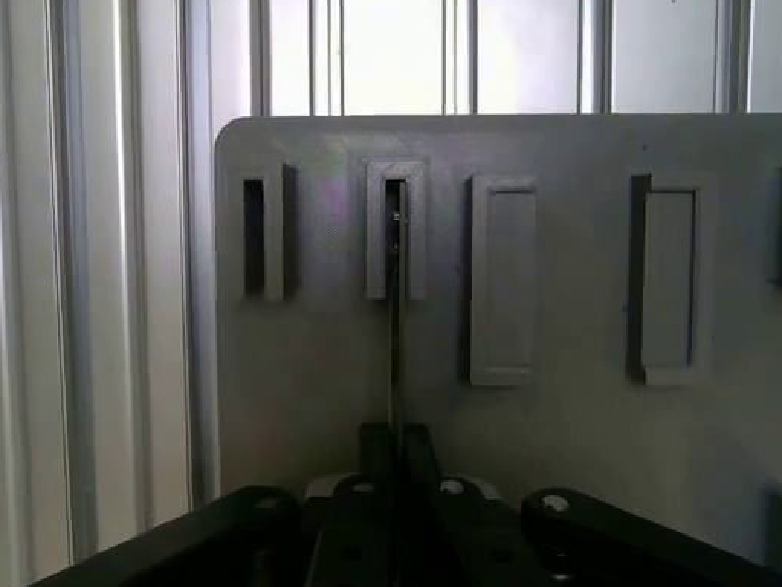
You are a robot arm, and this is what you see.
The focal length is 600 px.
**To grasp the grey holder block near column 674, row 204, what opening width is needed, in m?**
0.02

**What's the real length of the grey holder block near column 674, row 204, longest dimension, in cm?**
6

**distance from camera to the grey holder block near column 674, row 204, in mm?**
162

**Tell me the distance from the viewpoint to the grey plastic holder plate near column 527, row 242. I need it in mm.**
165

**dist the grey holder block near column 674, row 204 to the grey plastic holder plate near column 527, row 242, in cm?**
4

